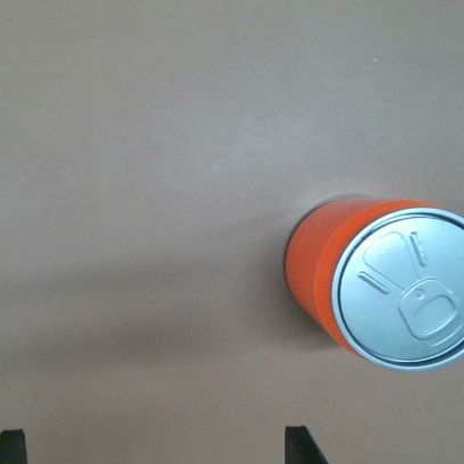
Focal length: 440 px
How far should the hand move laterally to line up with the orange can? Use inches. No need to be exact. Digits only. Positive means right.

9

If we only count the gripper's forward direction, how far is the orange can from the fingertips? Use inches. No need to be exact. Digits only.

11

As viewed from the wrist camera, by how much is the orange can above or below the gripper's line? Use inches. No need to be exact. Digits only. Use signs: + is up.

1

